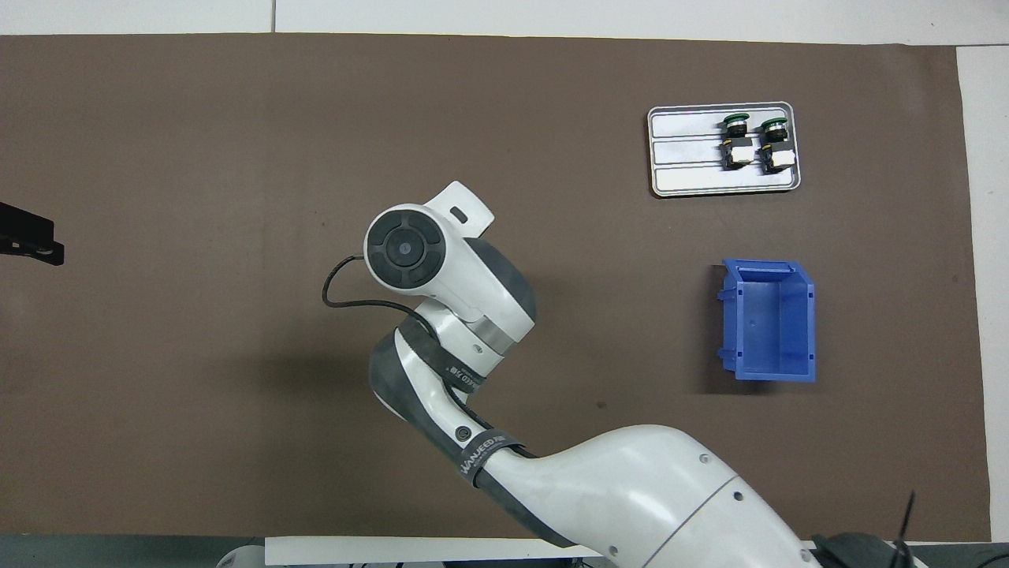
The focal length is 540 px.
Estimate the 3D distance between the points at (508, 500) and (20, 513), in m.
0.846
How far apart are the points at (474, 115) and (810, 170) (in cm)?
55.2
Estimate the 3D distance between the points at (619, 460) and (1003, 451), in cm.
83.5
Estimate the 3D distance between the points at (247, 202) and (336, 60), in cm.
27.1
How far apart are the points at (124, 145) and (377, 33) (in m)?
0.447
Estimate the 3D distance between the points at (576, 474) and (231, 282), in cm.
67.1
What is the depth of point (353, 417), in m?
0.837
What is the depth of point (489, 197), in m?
0.867
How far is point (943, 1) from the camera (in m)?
0.896
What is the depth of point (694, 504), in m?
0.355
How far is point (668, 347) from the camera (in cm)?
84.5
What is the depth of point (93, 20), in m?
0.895
